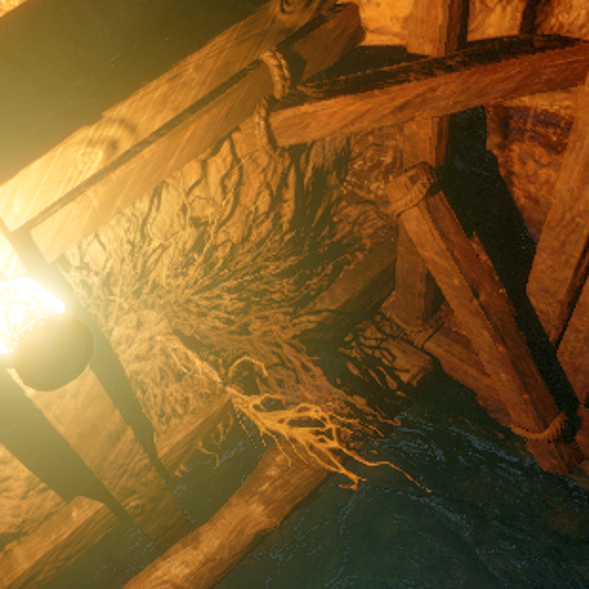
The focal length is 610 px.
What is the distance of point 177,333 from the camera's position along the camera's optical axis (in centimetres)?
332

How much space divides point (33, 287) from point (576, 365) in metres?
2.93

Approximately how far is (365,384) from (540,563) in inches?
132

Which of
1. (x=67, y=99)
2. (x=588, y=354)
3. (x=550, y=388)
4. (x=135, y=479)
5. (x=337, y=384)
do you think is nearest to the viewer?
(x=67, y=99)

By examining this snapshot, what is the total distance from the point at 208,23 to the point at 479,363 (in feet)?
8.48

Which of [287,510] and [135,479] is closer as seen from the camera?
[135,479]

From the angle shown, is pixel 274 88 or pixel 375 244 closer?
pixel 274 88

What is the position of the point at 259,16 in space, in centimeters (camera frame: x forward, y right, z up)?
(235, -15, 94)

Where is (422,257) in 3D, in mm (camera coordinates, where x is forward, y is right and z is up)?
(3394, 638, 152)

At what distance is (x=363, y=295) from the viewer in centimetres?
404

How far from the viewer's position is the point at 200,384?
344 centimetres

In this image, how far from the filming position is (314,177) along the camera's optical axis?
371cm

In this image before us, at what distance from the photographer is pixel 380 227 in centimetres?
416

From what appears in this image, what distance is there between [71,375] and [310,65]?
1.80 meters

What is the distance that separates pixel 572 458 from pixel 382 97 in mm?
2258

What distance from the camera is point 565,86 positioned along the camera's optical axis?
9.34 feet

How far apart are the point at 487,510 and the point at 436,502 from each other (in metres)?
0.65

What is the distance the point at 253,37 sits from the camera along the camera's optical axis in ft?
7.79

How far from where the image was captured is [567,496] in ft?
16.9

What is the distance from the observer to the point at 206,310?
129 inches

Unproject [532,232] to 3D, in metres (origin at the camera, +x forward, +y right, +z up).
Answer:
(3.69, 1.26, 0.28)

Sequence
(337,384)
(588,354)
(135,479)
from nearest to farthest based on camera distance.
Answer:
(135,479) → (588,354) → (337,384)

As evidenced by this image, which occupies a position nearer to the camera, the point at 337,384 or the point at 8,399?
the point at 8,399
